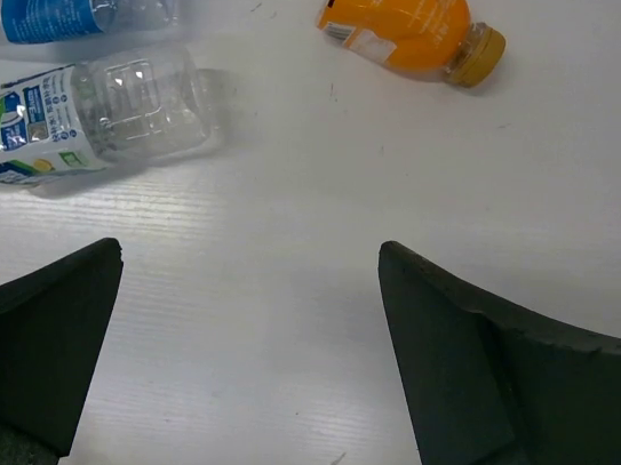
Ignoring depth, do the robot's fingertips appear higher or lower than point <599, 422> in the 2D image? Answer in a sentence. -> In the 2D image, the robot's fingertips appear higher than point <599, 422>.
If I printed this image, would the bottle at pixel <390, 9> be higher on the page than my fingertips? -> Yes.
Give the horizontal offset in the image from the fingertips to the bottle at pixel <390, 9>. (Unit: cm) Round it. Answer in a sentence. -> The left/right gap between the gripper fingers and the bottle at pixel <390, 9> measures 8 cm right.
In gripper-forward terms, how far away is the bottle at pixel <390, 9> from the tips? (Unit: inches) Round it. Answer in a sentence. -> Only counting the approach direction, the bottle at pixel <390, 9> is forward of the fingertip plane by 7 in.
